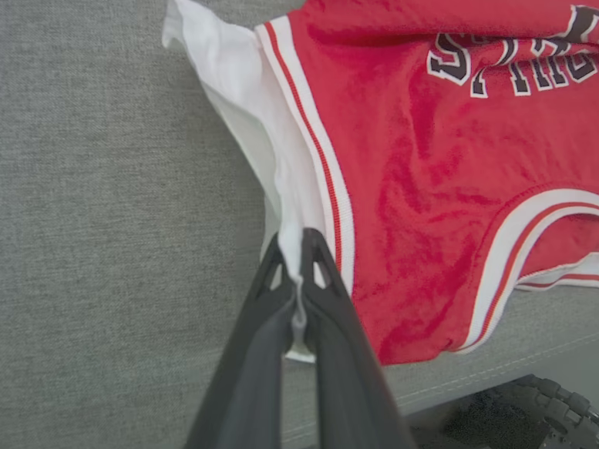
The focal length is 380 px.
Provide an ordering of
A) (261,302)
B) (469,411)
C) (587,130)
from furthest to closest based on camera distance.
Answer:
(469,411) → (587,130) → (261,302)

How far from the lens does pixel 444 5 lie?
18.4 centimetres

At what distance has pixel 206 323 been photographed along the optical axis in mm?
161

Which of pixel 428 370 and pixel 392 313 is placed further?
pixel 428 370

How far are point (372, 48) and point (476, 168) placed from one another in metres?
0.083

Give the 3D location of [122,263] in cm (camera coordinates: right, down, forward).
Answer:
(-7.2, 1.6, 14.9)

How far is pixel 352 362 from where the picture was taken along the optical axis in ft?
0.220

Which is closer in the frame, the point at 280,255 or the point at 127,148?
the point at 280,255

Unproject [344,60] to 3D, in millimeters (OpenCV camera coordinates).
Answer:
(22, -81, 184)

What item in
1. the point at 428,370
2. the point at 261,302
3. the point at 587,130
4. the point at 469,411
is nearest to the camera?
the point at 261,302

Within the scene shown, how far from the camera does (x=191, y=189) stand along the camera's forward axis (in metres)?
0.160

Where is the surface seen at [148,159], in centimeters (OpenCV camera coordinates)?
(-6.3, -2.7, 15.4)

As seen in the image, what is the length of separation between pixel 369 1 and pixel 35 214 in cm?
17.4

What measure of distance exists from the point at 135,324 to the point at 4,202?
6.9 centimetres

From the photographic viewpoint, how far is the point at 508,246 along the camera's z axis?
0.196 metres

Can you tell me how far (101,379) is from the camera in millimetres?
146

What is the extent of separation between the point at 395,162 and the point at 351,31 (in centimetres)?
6.6

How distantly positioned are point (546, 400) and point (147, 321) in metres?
0.504

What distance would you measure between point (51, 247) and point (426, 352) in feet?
0.541

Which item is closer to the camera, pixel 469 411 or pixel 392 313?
pixel 392 313

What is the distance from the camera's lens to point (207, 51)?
0.139 meters

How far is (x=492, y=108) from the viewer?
8.32 inches

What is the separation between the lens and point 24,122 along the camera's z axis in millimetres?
140
